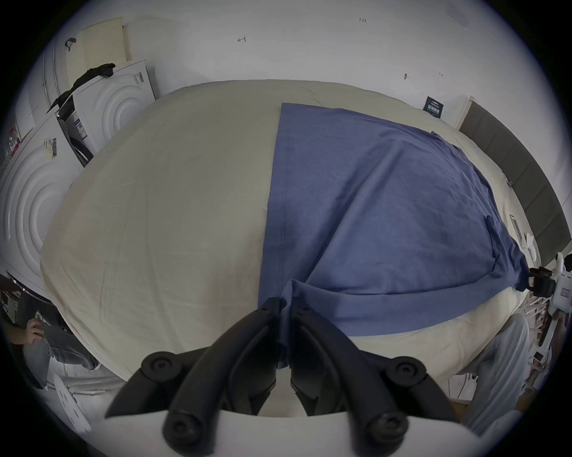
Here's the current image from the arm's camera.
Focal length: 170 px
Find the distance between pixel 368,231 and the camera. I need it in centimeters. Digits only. 16.9
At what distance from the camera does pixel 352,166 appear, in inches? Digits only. 9.0
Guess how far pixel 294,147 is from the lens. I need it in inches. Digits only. 9.7
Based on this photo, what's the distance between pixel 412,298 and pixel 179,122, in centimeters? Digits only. 57.4
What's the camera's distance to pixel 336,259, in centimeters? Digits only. 15.0
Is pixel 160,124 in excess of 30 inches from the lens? No.
